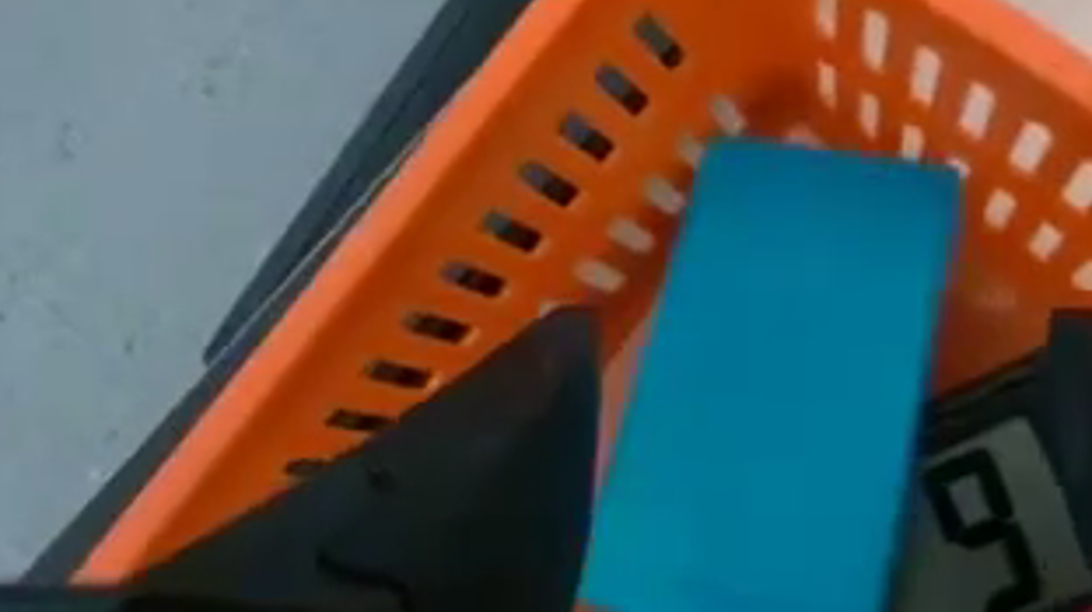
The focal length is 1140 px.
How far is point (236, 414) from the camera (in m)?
0.107
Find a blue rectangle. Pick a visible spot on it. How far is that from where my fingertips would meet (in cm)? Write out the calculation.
Where the fingertips would meet: pixel (821, 346), depth ≈ 11.0 cm
Blue rectangle: pixel (757, 480), depth ≈ 12.6 cm
Ahead = object depth - fingertip depth = 12.6 - 11.0 = 1.6 cm
Right of the fingertips ≈ -0.5 cm
Down from the fingertips ≈ 1.8 cm
Straight-line distance = sqrt(ahead^2 + right^2 + down^2) = sqrt(1.6^2 + (-0.5)^2 + 1.8^2) = 2.5 cm
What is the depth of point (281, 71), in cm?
113.9
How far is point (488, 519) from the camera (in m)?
0.071
